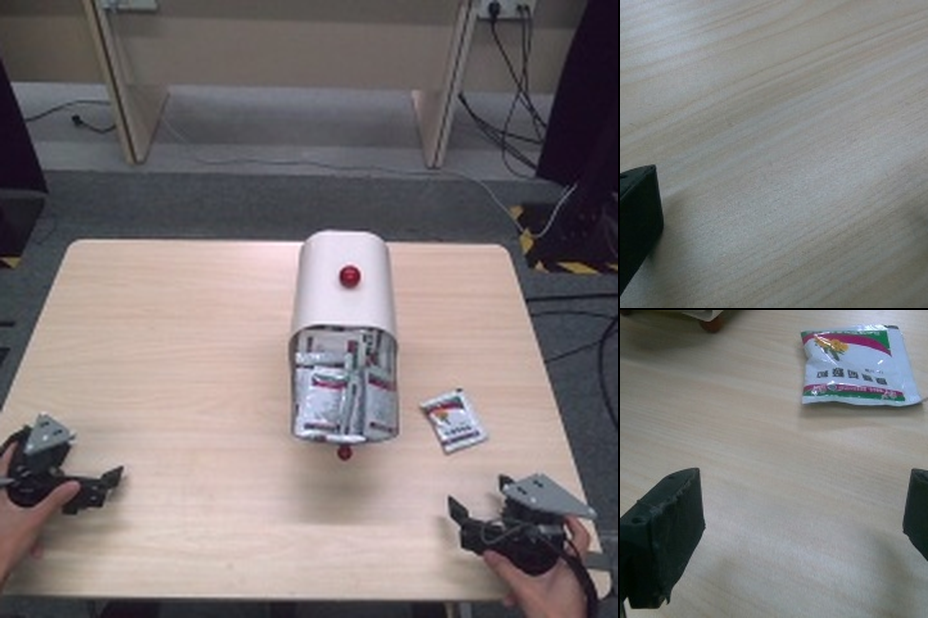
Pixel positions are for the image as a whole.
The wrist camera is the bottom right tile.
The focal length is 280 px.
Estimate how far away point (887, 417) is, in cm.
15.5
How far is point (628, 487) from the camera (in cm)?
13.4
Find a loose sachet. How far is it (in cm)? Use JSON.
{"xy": [855, 365], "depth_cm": 17.0}
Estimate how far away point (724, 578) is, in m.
0.108
